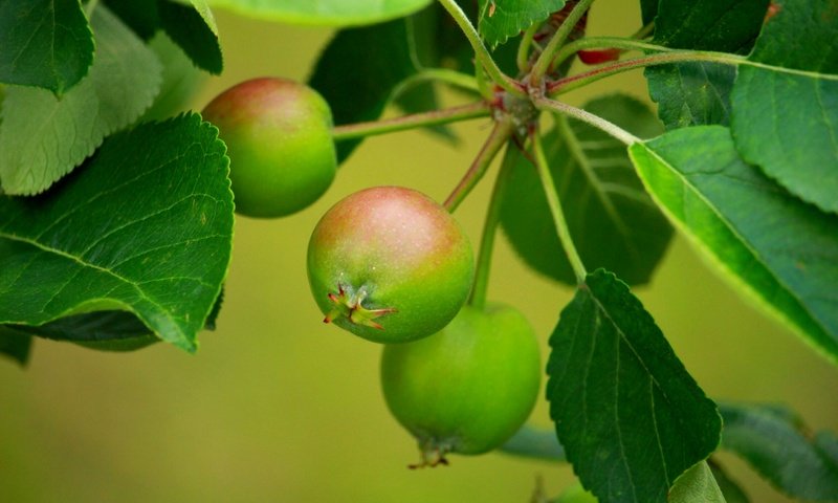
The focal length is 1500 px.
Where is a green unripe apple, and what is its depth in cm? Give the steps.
Pixel: (390, 264)
Edges: (308, 247), (469, 281)
Span in pixels = √((469 - 308)² + (281 - 247)²) = 165 px
Physical span ≈ 2.9 cm
Depth = focal length · physical span / span in pixels = 1500 · 2.9 / 165 = 26.4 cm
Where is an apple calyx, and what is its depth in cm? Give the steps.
Pixel: (354, 308)
Edges: (329, 300), (395, 311)
Span in pixels = √((395 - 329)² + (311 - 300)²) = 67 px
Physical span ≈ 1.2 cm
Depth = focal length · physical span / span in pixels = 1500 · 1.2 / 67 = 26.9 cm
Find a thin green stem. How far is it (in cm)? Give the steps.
Pixel: (489, 234)
Edges: (475, 305), (508, 144)
Span in pixels = √((508 - 475)² + (305 - 144)²) = 164 px
Physical span ≈ 3.4 cm
Depth = focal length · physical span / span in pixels = 1500 · 3.4 / 164 = 31.1 cm
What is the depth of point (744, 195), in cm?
24.6
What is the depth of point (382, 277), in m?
0.258
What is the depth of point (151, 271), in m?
0.249
